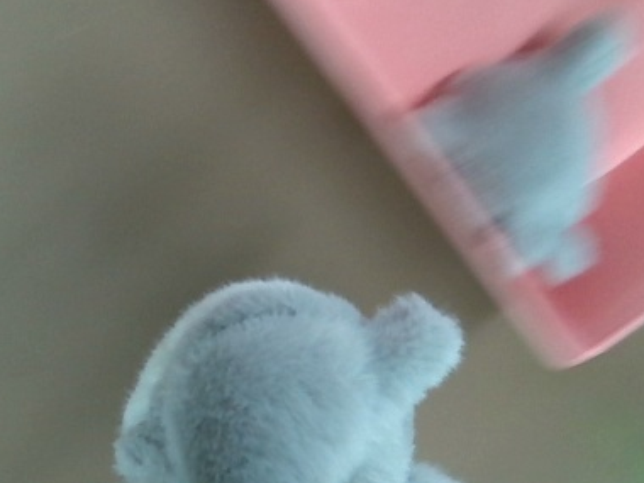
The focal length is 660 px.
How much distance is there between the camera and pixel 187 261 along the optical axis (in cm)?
36.9

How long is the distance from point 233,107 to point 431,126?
0.100 meters

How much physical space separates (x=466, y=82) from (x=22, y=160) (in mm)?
225

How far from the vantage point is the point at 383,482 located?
0.147m

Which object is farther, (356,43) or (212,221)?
(212,221)

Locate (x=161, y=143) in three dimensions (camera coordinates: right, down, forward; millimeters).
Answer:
(-82, -50, 337)

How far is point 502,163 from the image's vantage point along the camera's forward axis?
0.300 meters

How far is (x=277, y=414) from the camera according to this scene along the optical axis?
13.6cm

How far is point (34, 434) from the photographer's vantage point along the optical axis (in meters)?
0.400

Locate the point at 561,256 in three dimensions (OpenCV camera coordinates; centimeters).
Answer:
(11.6, 0.8, 32.0)

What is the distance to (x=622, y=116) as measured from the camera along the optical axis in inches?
15.17

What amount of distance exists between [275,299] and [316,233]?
0.708 feet

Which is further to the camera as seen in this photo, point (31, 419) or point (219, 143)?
point (31, 419)

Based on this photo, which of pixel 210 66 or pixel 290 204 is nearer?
pixel 210 66

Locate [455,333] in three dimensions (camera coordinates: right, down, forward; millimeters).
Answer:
(35, 24, 175)

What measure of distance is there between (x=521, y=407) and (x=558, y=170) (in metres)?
0.230

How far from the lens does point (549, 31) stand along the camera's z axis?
353mm

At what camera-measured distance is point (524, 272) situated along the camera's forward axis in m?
0.311

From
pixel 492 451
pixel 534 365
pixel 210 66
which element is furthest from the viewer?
pixel 492 451

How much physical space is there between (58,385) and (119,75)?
19.2cm

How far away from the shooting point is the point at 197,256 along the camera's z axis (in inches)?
14.50

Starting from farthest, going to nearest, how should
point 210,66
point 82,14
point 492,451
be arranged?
point 492,451, point 210,66, point 82,14

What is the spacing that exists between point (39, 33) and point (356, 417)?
0.252 m
